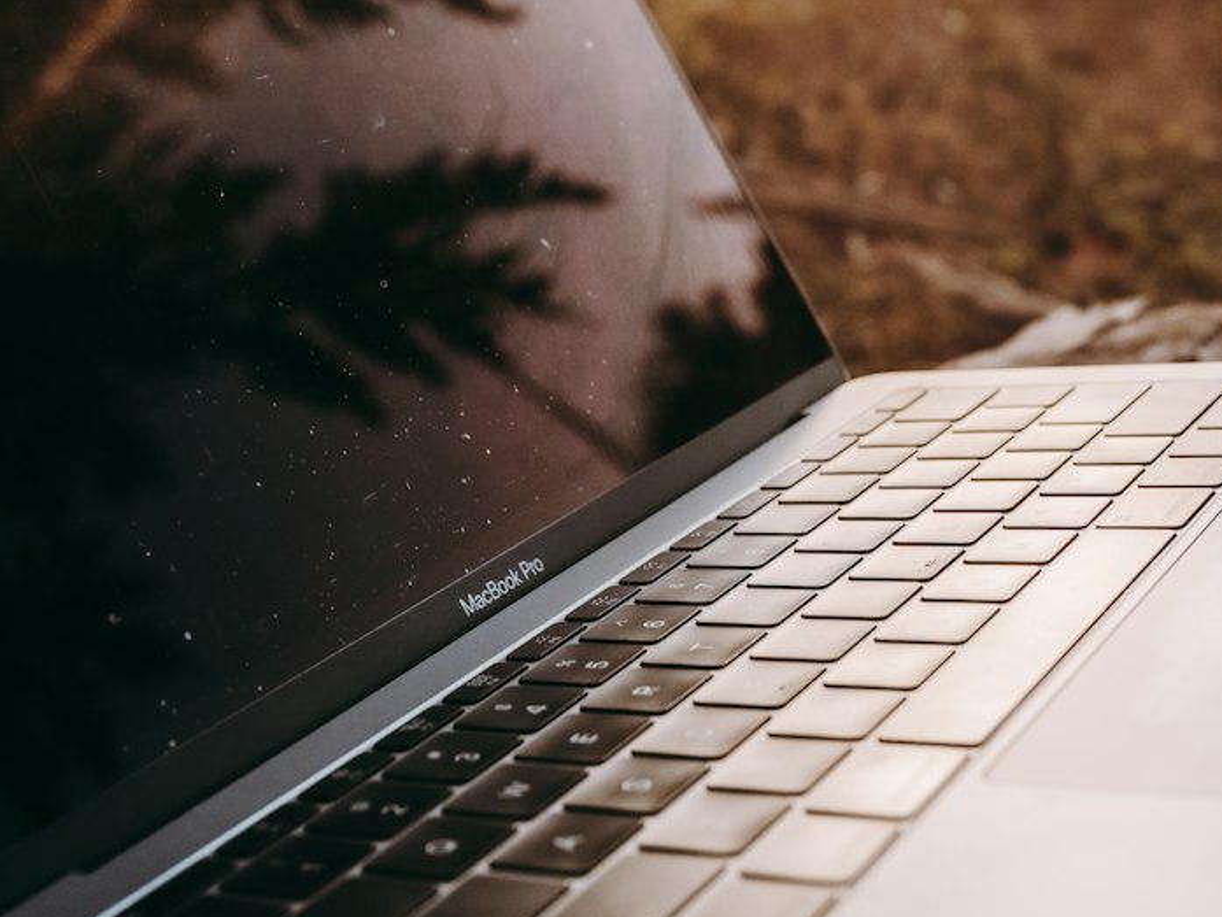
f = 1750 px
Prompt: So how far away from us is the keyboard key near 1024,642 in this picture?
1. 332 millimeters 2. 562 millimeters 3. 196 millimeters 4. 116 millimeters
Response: 1. 332 millimeters

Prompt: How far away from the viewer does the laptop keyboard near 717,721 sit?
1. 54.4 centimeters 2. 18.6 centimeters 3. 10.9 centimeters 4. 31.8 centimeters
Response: 4. 31.8 centimeters

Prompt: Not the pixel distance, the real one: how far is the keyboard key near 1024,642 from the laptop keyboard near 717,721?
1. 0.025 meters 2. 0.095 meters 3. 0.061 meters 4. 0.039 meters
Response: 3. 0.061 meters

